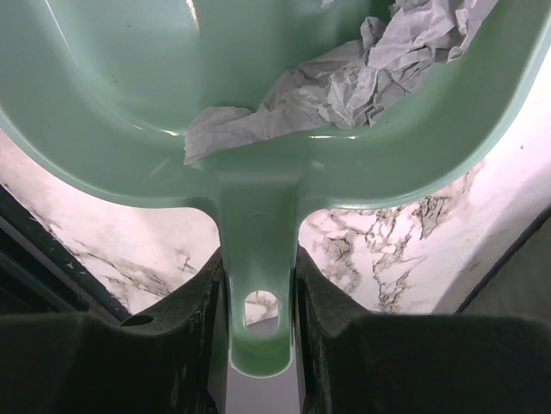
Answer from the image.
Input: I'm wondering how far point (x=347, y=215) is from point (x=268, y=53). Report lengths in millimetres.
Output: About 99 mm, straight-line.
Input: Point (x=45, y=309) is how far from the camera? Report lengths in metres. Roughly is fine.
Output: Maybe 0.24 m.
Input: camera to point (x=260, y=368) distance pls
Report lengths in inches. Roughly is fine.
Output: Around 5 in.
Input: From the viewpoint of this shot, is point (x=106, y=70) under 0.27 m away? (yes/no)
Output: Yes
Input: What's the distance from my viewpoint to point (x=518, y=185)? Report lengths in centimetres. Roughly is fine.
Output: Looks like 18 cm.
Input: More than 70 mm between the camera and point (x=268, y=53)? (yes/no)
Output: Yes
